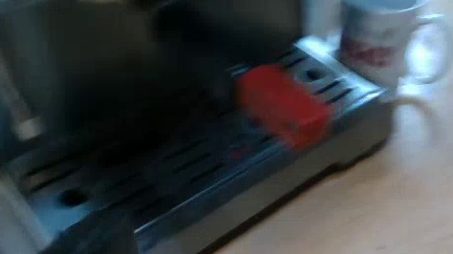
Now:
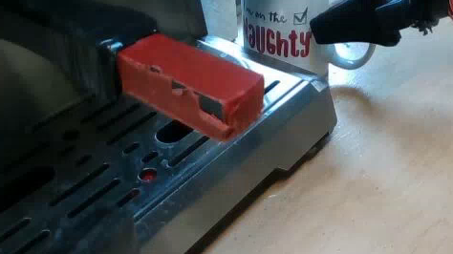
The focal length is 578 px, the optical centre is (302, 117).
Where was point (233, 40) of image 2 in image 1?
[325, 37]
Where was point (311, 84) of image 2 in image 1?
[377, 97]
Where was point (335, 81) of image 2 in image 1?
[406, 91]
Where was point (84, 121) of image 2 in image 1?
[193, 94]
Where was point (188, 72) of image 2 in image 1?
[278, 99]
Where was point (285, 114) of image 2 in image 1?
[351, 119]
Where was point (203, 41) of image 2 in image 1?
[297, 40]
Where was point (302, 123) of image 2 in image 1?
[365, 128]
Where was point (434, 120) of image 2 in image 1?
out of view
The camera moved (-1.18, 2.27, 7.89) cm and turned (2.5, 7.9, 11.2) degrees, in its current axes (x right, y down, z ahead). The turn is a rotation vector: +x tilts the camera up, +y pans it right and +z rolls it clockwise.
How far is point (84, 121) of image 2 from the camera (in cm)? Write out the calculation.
Match in image 1: (193, 94)
Lens distortion: small
Without the rotation = (193, 94) rotated by (-2.5, -7.9, -11.2) degrees = (108, 149)
Shift in y = 149 − 121 = 28 px
Pixels from centre = 149 − 117 = 32 px
Depth = (focal length × move down − pixels from centre × move ahead) / shift = (578 × 2.27 − 32 × 7.89) / 28 = (1312.06 − 252.48) / 28 = 1059.58 / 28 = 37.8 cm
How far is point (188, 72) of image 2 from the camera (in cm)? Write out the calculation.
Match in image 1: (278, 99)
Lens distortion: small
Without the rotation = (278, 99) rotated by (-2.5, -7.9, -11.2) degrees = (197, 137)
Shift in y = 137 − 72 = 65 px
Pixels from centre = 137 − 117 = 20 px
Depth = (focal length × move down − pixels from centre × move ahead) / shift = (578 × 2.27 − 20 × 7.89) / 65 = (1312.06 − 157.8) / 65 = 1154.26 / 65 = 17.8 cm
